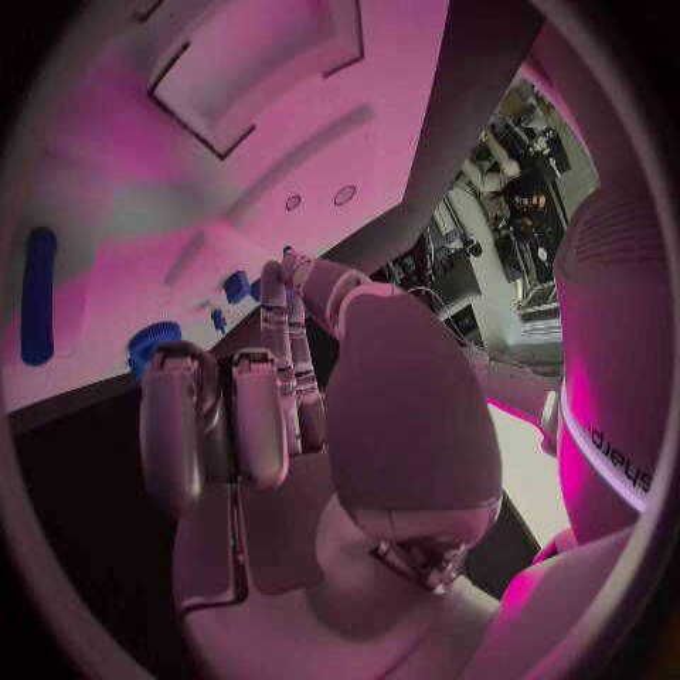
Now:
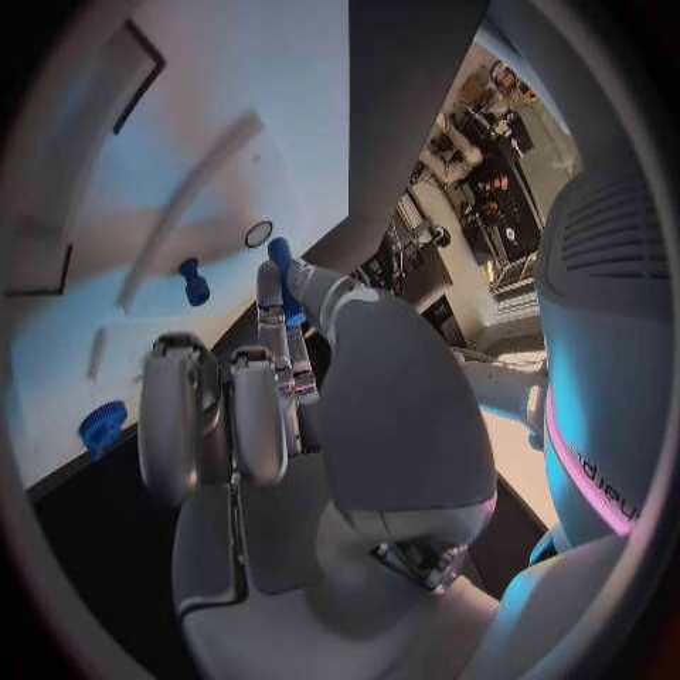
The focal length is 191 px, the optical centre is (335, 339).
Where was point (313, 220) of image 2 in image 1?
[379, 197]
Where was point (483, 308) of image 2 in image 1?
[509, 325]
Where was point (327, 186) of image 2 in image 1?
[397, 171]
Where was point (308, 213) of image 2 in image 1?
[378, 189]
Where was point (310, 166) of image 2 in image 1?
[391, 152]
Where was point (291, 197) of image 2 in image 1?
[372, 172]
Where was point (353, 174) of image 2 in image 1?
[415, 167]
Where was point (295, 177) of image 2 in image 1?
[380, 158]
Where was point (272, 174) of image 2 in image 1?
[368, 150]
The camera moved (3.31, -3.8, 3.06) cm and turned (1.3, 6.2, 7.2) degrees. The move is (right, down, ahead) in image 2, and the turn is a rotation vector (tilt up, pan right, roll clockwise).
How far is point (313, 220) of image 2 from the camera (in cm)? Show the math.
In image 1: (379, 197)
Lens distortion: too large to triangulate
Estimated depth ~ 16.6 cm
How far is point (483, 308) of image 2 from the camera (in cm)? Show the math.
In image 1: (509, 325)
Lens distortion: too large to triangulate
Estimated depth ~ 272.6 cm
